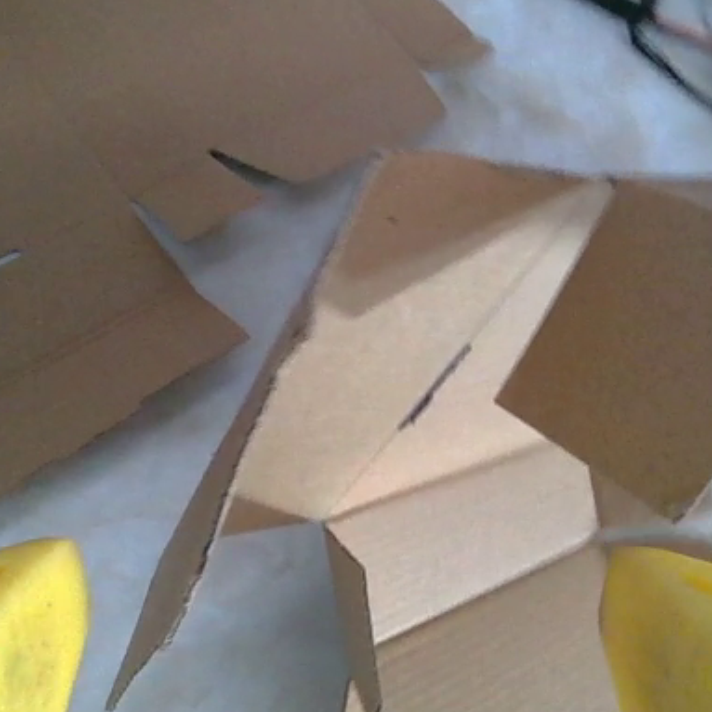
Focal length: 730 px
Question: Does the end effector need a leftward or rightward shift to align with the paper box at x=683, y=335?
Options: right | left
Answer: right

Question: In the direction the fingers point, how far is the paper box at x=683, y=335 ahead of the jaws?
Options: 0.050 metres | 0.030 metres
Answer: 0.050 metres

